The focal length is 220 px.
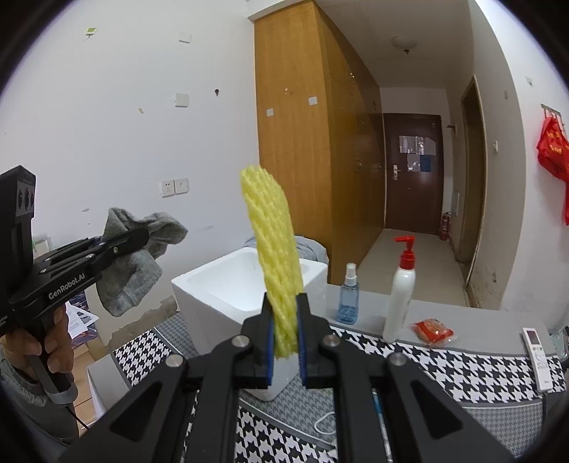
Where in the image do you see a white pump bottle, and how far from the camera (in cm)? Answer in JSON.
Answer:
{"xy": [399, 289], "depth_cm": 31.7}

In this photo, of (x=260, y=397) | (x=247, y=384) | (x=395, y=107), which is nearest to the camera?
(x=247, y=384)

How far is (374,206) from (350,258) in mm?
1127

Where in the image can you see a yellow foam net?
[277, 271]

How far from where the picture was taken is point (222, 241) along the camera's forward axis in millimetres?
1444

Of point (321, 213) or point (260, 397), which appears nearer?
point (260, 397)

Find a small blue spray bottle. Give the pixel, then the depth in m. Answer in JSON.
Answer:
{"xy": [348, 299], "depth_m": 0.410}

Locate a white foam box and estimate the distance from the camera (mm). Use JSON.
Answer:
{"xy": [245, 281], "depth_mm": 416}

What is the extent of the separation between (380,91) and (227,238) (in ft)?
11.815

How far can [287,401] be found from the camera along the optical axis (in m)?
0.258

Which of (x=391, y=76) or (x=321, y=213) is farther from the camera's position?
(x=391, y=76)

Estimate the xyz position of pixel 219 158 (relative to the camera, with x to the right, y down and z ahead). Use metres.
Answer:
(-0.428, -0.551, 1.312)

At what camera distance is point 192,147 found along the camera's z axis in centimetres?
113.3

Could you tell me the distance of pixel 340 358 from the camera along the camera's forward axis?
6.5 centimetres

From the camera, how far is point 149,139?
0.894 metres

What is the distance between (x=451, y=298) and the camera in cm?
149.7

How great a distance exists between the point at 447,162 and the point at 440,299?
2477 millimetres

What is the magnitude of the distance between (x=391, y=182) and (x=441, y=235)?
125.8 cm

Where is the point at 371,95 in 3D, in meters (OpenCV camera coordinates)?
(1.167, -1.977, 2.292)

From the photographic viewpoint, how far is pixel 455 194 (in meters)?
2.504

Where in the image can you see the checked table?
(462,370)

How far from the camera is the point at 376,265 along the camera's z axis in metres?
2.313
